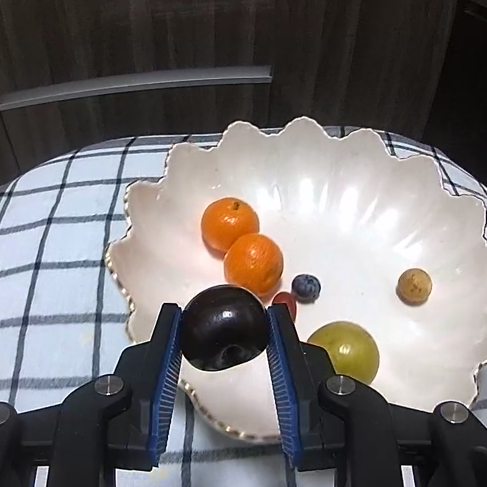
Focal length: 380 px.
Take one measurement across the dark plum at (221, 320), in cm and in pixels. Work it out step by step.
Actual size ≈ 2.6 cm
Edges: (216, 285), (229, 368)
Apparent size = √((229 − 216)² + (368 − 285)²) = 84 px
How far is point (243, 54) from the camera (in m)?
0.706
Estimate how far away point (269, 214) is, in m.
0.336
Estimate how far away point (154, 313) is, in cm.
22.7
